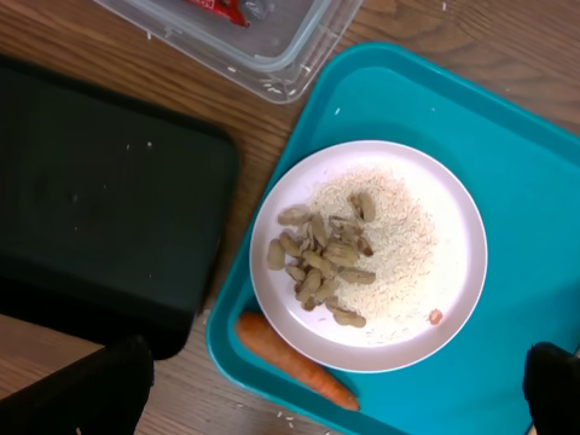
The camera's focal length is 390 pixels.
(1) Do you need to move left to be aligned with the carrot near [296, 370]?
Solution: yes
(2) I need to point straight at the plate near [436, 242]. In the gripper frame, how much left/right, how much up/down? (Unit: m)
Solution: 0.080 m right, 0.086 m down
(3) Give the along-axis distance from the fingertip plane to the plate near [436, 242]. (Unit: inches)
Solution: 8.2 in
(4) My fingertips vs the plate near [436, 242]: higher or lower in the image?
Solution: lower
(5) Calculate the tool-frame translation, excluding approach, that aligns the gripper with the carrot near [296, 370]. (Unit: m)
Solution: 0.034 m left, 0.178 m down
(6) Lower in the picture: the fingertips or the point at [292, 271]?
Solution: the fingertips
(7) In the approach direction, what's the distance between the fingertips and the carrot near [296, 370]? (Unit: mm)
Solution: 160 mm
